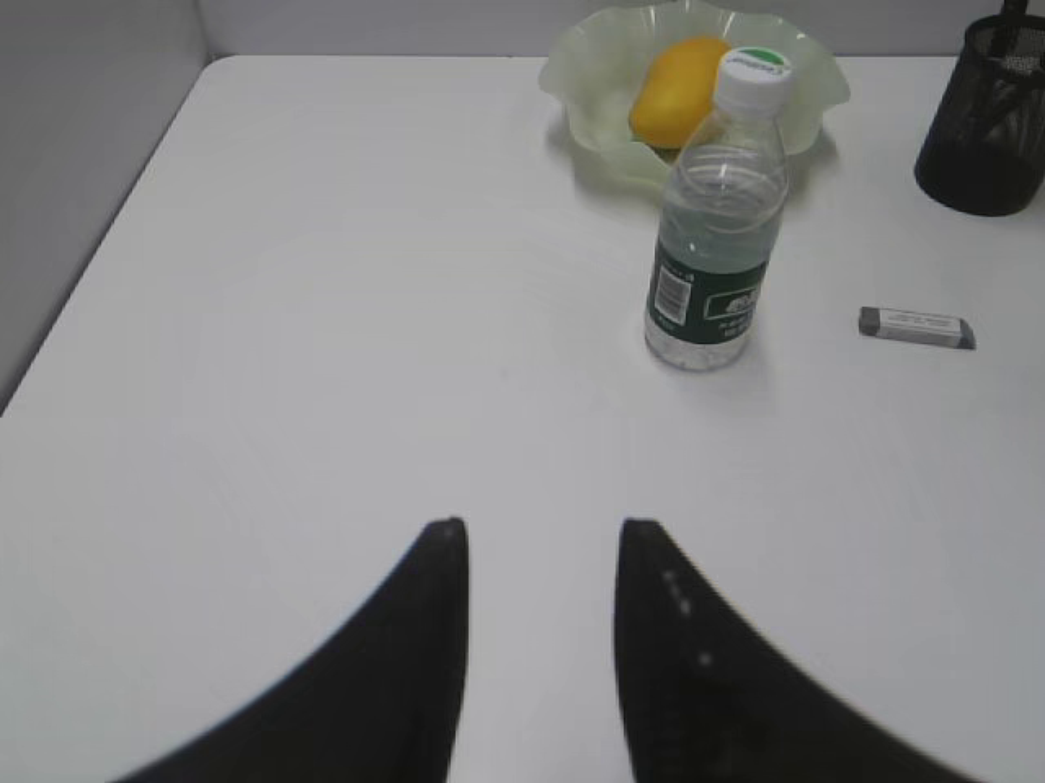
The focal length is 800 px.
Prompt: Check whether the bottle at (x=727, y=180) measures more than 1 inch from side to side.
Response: Yes

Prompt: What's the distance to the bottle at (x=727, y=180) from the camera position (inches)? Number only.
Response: 14.5

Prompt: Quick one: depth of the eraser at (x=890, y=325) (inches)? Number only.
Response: 18.1

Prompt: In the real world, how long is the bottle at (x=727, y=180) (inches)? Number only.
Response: 6.7

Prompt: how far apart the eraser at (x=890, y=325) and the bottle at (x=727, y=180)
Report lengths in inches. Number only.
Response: 6.3

